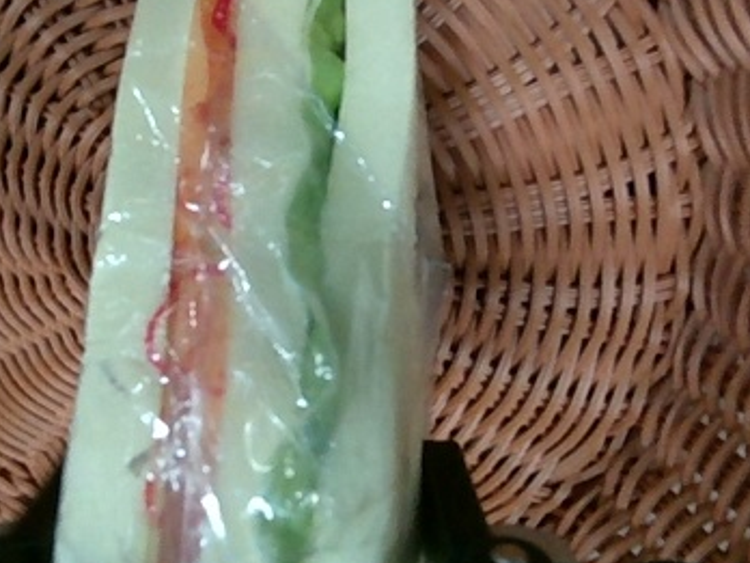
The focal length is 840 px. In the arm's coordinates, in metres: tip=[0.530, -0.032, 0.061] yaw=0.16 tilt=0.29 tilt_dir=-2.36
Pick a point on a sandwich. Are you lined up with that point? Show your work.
Sandwich: at (235, 559)
Going straight down, the gripper lands at: (336, 348)
Offset right in the image ≈ 0.010 m, after correcting for the viewing angle (in raw pixels, the point is left of the landing spot)
Offset up in the image ≈ 0.022 m, after correcting for the viewing angle (in raw pixels, the point is below the landing spot)
Image right, in the arm's axes = (cos(yaw), sin(yaw)) = (cos(0.16), sin(0.16)) = (0.987, 0.159)
Image up, in the arm's axes = (-sin(yaw), cos(yaw)) = (-0.159, 0.987)
Move = offset right × image right + offset up × image up = 0.010 × (0.987, 0.159) + 0.022 × (-0.159, 0.987) = (0.006, 0.023) m
Target = tip + move = (0.530, -0.032) + (0.006, 0.023) = (0.536, -0.009) m
Length of the move = √(0.006² + 0.023²) = 0.024 m
Lined up (within 0.02 m)? 0.024 ≥ 0.02, so no
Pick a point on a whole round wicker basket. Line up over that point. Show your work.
Whole round wicker basket: at (718, 132)
Going straight down, the gripper lands at: (336, 348)
Offset right in the image ≈ 0.079 m
Offset up in the image ≈ 0.059 m
Image right, in the arm's axes = (cos(yaw), sin(yaw)) = (cos(0.16), sin(0.16)) = (0.987, 0.159)
Image up, in the arm's axes = (-sin(yaw), cos(yaw)) = (-0.159, 0.987)
Move = offset right × image right + offset up × image up = 0.079 × (0.987, 0.159) + 0.059 × (-0.159, 0.987) = (0.069, 0.071) m
Target = tip + move = (0.530, -0.032) + (0.069, 0.071) = (0.599, 0.039) m
Length of the move = √(0.069² + 0.071²) = 0.099 m
Already lined up (within 0.02 m)? 0.099 ≥ 0.02, so no
